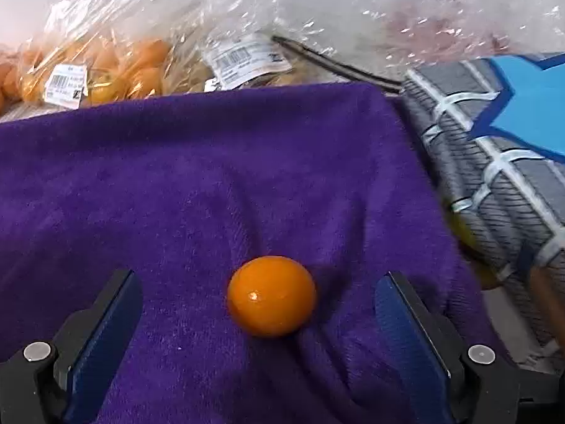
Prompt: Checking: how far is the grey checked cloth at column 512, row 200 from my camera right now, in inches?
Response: 5

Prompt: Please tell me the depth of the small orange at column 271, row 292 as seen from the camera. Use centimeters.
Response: 13

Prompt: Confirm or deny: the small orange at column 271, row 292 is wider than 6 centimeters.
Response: No.

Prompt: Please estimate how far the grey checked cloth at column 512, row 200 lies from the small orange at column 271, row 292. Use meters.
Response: 0.10

